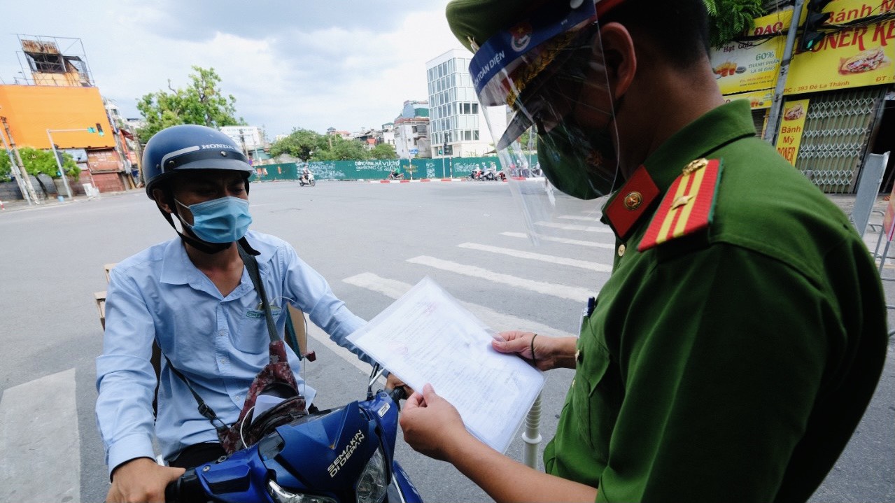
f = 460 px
Which is the more faraway one, the white document paper located at (452, 359) or the black face mask located at (579, 159)? Tell me briefly.
The white document paper is the more distant one.
Tell me how far into the scene the blue surgical mask located at (219, 220) sits, measured from the camera. Tell me briefly.
Its depth is about 93.5cm.
Check whether pixel (687, 19) lies at a greater depth than the man wearing helmet located at (196, 313). Answer yes or no.
No
Depth of pixel (798, 252) from the viewer? Tell me briefly.
Roughly 37.3cm from the viewpoint.
What is the true 3D distance from the white document paper located at (452, 359) to the man wearing helmet located at (196, 313)? Tell me briefly.
Just about 52.1cm.
What's the distance from my viewpoint to pixel (192, 423)? Tell me briefly.
It's 88.9cm away.
